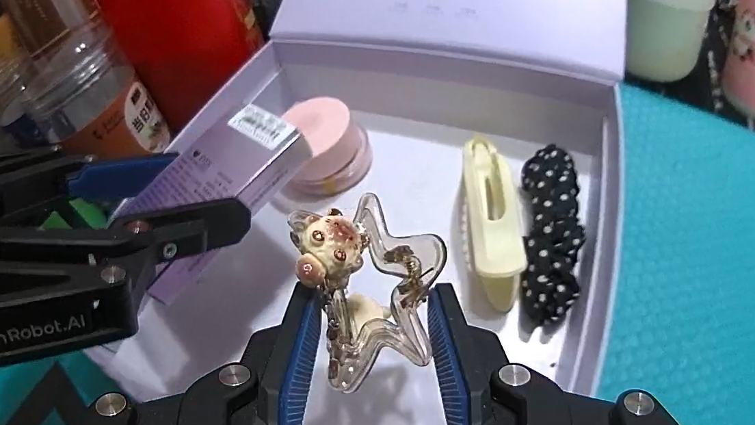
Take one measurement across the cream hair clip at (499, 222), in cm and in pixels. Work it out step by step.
True size ≈ 2.6 cm
Endpoints: (464, 226), (522, 221)
Size in pixels = sqrt((522 - 464)^2 + (226 - 221)^2) = 58 px
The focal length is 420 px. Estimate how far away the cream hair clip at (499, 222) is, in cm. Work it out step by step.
Depth = focal length * true size / size in pixels = 420 * 2.6 / 58 = 18.8 cm
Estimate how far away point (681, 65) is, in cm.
25.2
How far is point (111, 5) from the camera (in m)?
0.218
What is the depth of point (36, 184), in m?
0.134
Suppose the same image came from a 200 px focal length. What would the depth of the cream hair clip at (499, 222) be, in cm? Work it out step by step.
Depth = focal length * true size / size in pixels = 200 * 2.6 / 58 = 9.0 cm
